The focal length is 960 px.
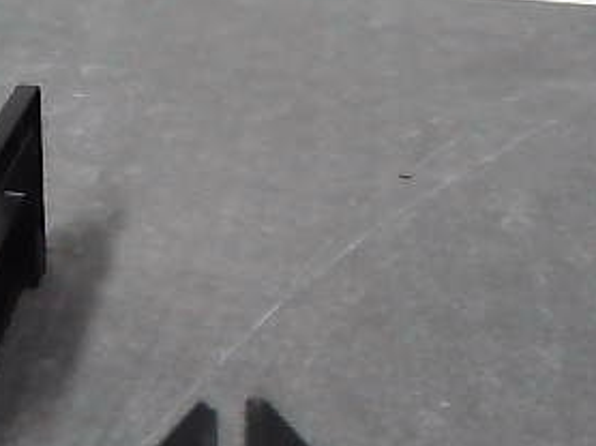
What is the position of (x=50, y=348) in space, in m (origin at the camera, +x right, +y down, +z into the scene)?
(-0.086, 0.044, 0.333)

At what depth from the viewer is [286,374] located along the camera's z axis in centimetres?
33.7

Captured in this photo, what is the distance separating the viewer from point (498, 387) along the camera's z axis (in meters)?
0.345

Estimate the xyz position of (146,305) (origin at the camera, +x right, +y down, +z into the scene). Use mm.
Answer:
(-57, 31, 360)

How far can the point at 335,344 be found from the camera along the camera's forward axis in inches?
13.95

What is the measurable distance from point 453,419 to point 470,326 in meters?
0.054

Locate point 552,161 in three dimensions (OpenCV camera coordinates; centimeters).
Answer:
(12.9, -3.1, 50.3)

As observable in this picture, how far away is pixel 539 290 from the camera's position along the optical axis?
39.9 centimetres

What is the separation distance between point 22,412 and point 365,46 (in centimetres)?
38.1

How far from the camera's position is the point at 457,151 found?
0.501 meters

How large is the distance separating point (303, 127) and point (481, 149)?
9.2cm

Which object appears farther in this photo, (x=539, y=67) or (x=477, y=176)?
(x=539, y=67)

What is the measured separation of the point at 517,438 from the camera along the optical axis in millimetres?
323

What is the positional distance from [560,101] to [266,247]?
249 millimetres

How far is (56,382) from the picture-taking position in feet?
1.043

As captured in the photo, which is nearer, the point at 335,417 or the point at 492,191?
the point at 335,417

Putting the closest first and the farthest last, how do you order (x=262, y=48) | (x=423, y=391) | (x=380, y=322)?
(x=423, y=391) < (x=380, y=322) < (x=262, y=48)

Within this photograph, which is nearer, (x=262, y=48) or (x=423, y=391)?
(x=423, y=391)

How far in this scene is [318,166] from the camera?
0.471 metres

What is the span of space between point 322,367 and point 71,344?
89mm

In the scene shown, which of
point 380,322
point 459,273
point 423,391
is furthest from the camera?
point 459,273

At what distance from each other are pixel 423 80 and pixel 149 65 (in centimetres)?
16.3

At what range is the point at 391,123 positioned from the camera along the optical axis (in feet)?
1.711
